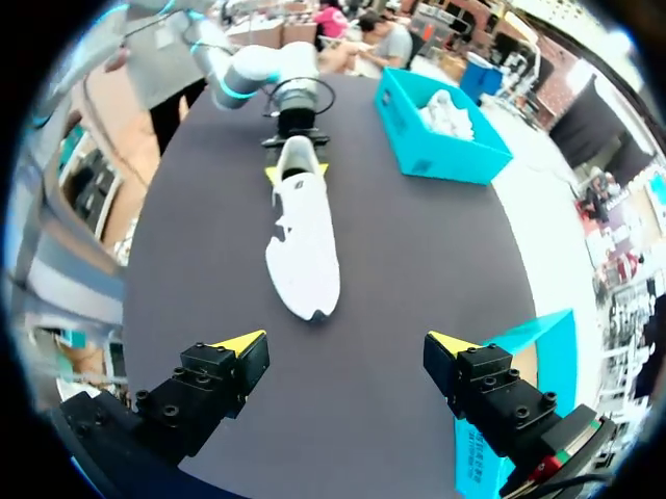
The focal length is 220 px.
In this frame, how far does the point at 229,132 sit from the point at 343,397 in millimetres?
659

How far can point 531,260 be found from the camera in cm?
163.7

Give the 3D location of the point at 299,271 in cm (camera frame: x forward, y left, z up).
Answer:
(29.4, 6.6, -2.2)

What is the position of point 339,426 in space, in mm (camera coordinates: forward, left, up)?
(275, 13, -277)

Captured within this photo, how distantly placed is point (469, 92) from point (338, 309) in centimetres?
365.5

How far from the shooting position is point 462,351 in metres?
0.08

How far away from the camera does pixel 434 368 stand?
0.10 meters

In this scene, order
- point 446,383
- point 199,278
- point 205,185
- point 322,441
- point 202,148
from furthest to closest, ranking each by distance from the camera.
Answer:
point 202,148
point 205,185
point 199,278
point 322,441
point 446,383

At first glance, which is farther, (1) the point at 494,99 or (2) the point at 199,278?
(1) the point at 494,99

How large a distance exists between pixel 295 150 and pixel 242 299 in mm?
267

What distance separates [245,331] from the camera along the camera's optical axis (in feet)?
1.01

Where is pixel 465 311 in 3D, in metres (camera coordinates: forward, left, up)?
(0.383, -0.236, -0.111)

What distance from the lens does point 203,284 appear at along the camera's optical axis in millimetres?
322

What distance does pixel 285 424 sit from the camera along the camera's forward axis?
0.26 metres

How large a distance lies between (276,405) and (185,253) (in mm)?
316

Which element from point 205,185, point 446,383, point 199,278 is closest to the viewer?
point 446,383

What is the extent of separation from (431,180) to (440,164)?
5.3cm

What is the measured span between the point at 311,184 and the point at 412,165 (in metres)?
0.27

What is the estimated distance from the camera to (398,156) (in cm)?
49.5

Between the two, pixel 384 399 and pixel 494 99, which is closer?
pixel 384 399

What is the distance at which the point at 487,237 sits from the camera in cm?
46.3

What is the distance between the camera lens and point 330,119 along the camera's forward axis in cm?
52.6
